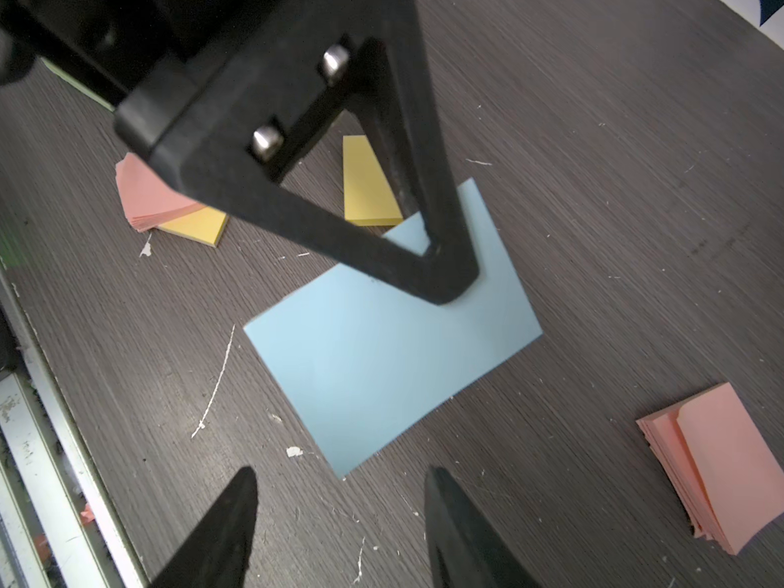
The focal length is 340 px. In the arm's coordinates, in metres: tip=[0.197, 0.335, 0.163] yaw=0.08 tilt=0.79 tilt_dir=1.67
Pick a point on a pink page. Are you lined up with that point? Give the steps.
Pink page: pixel (729, 445)
Spot straight below the gripper: (349, 483)
Error right in the image ≈ 0.257 m
Error up in the image ≈ 0.000 m
Image right, in the arm's axes = (cos(yaw), sin(yaw)) = (cos(0.08), sin(0.08)) = (0.997, 0.080)
Image up, in the arm's axes = (-sin(yaw), cos(yaw)) = (-0.080, 0.997)
Move = error right * image right + error up * image up = 0.257 * (0.997, 0.080) + 0.000 * (-0.080, 0.997) = (0.256, 0.021) m
New position = tip + move = (0.197, 0.335) + (0.256, 0.021) = (0.453, 0.356) m
Distance to move = sqrt(0.256^2 + 0.021^2) = 0.257 m
Lined up (within 0.02 m)? 0.257 >= 0.02, so no
